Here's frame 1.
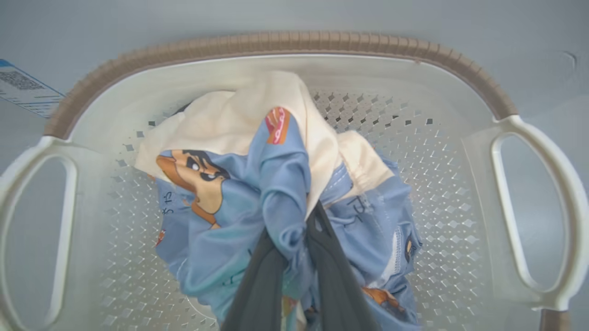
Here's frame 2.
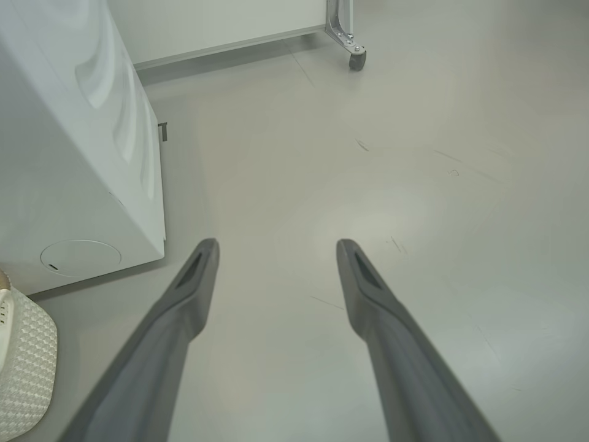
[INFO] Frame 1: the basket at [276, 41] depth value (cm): 16
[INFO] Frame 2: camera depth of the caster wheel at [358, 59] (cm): 96
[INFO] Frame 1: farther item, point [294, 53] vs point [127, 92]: point [127, 92]
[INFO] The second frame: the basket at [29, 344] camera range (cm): 36
